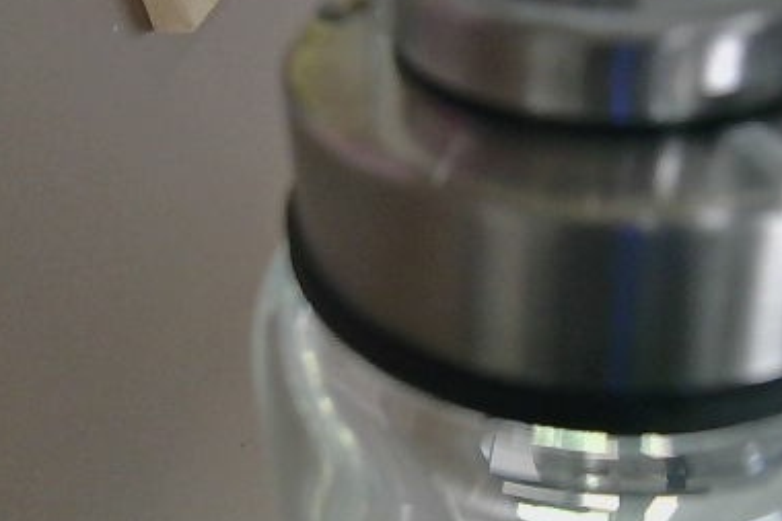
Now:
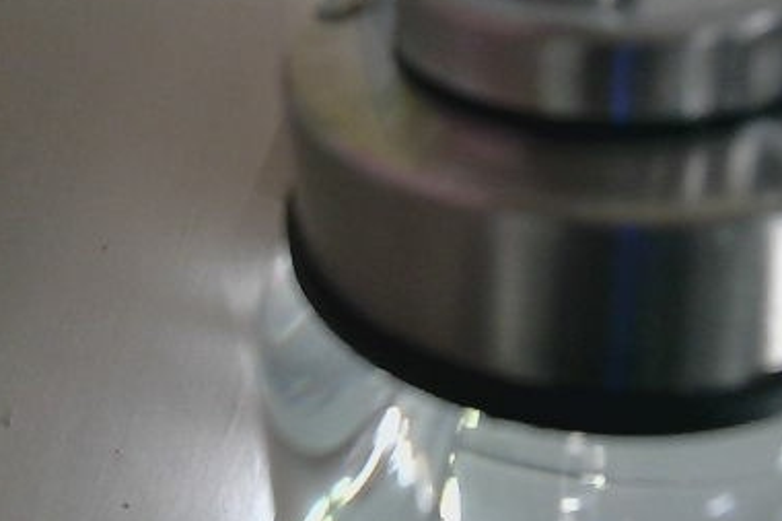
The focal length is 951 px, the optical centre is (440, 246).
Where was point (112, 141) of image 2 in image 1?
[246, 334]
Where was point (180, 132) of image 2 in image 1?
hidden
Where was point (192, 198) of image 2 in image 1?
hidden
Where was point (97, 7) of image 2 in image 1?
[226, 202]
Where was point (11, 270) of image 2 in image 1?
[139, 455]
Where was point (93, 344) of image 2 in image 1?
out of view
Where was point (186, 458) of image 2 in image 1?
out of view
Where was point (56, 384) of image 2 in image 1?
out of view
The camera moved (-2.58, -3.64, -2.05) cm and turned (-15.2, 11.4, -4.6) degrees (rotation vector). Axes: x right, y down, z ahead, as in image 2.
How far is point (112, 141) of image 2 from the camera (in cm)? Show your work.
Match in image 1: (246, 334)
Lens distortion: small
With the camera's turn undone = (246, 334) rotated by (15.2, -11.4, 4.6) degrees = (36, 51)
Parallax in y = 51 - 141 = -90 px
Pixels from centre = 51 - 246 = -195 px
Depth = (focal length × move down - pixels from centre × move ahead) / parallax = (951 × (-3.64) - (-195) × (-2.05)) / (-90) = (-3461.64 - 399.75) / (-90) = -3861.39 / (-90) = 42.9 cm
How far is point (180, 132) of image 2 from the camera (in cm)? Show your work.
Match in image 1: hidden, so can't triangulate
Depth ≈ 51.9 cm
